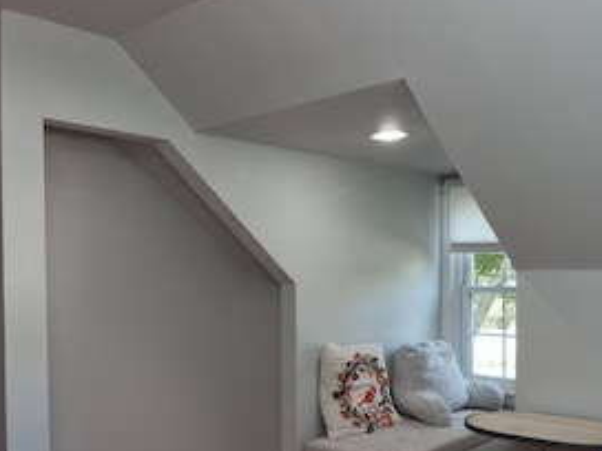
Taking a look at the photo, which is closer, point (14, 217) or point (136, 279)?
point (14, 217)

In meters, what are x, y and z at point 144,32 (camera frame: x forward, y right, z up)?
(2.44, -0.57, 0.69)

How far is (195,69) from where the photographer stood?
2.50 m

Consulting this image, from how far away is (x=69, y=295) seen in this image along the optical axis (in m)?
2.88

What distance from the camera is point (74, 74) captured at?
7.88 ft

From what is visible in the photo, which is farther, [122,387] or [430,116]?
[122,387]

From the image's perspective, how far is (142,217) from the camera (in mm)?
3194

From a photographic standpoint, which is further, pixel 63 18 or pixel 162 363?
pixel 162 363

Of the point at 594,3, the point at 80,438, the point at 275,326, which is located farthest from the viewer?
the point at 275,326

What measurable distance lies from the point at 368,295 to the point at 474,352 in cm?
109

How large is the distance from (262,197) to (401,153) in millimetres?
871

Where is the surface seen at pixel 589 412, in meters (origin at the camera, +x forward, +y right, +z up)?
(2.40, 1.01, -0.67)

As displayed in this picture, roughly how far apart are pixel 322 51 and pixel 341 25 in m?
0.14

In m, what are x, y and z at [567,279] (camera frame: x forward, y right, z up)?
(2.48, 0.94, -0.21)

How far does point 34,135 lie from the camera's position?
2.25 m

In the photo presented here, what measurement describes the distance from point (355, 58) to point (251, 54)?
39 cm

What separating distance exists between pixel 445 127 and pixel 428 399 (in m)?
1.77

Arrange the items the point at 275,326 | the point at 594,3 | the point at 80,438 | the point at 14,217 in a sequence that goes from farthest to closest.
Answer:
the point at 275,326
the point at 80,438
the point at 14,217
the point at 594,3

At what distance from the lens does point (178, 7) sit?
2.27 m

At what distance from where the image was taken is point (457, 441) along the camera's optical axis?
10.5ft

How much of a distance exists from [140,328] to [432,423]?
5.16 feet

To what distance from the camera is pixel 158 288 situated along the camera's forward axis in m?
3.24

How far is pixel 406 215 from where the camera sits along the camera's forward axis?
13.3 ft
